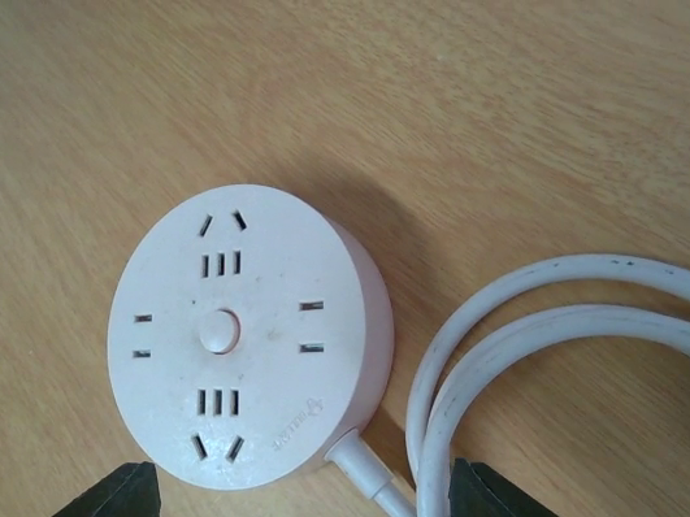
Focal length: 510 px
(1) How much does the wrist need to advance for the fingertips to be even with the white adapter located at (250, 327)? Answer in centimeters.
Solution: 7.2
